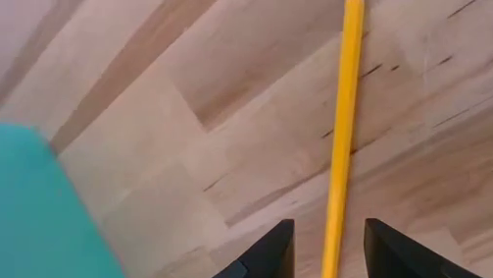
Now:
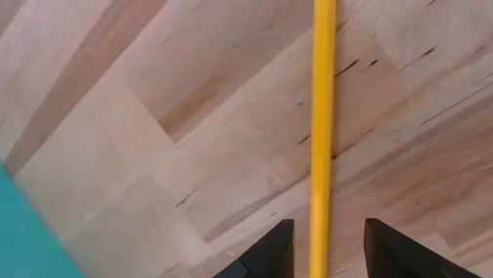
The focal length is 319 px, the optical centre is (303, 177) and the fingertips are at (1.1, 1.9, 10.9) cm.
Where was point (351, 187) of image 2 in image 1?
[368, 181]
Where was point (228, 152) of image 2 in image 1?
[256, 143]
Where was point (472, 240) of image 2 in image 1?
[478, 236]
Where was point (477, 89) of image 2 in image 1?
[489, 96]
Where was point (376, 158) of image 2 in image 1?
[392, 155]
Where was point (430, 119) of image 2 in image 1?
[444, 121]
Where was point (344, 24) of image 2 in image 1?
[370, 31]
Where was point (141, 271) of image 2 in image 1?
[165, 252]
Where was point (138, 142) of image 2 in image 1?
[174, 131]
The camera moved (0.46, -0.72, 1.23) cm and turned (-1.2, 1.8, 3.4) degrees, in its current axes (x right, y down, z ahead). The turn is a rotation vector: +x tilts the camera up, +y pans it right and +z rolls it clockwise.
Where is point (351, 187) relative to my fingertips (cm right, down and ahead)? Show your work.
In image 1: (368, 181)
Lens distortion: small
Corrected for the turn = (368, 181) rotated by (1.2, -1.8, -3.4) degrees = (358, 171)
Shift in y = 171 - 187 = -16 px
Pixels from centre = 171 - 177 = -6 px
Depth = (focal length · move down - pixels from centre · move ahead) / shift = (319 · (-0.72) - (-6) · 1.23) / (-16) = (-229.68 - (-7.38)) / (-16) = -222.3 / (-16) = 13.9 cm
Right of the camera = (x - centre x) · depth / focal length = (351 - 303) · 13.9 / 319 = 2.1 cm
Down from the camera = (y - centre y) · depth / focal length = (187 - 177) · 13.9 / 319 = 0.4 cm
From the fingertips = (right, down, depth) - fingertips = (2.1, 0.4, 13.9) - (1.1, 1.9, 10.9) = (1.0, -1.5, 3.0) cm
If I closed now, would that point be between the fingertips? no
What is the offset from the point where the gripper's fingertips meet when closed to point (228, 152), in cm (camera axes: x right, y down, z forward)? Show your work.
In image 1: (256, 143)
Lens distortion: small
Corrected for the turn = (256, 143) rotated by (1.2, -1.8, -3.4) degrees = (243, 139)
Shift in x = 243 - 228 = 15 px
Pixels from centre = 243 - 303 = -60 px
Depth = (focal length · move right - pixels from centre · move ahead) / shift = (319 · 0.46 - (-60) · 1.23) / 15 = (146.74 - (-73.8)) / 15 = 220.54 / 15 = 14.7 cm
Right of the camera = (x - centre x) · depth / focal length = (228 - 303) · 14.7 / 319 = -3.5 cm
Down from the camera = (y - centre y) · depth / focal length = (152 - 177) · 14.7 / 319 = -1.2 cm
From the fingertips = (right, down, depth) - fingertips = (-3.5, -1.2, 14.7) - (1.1, 1.9, 10.9) = (-4.6, -3.1, 3.8) cm
If I closed now, would that point be between the fingertips? no
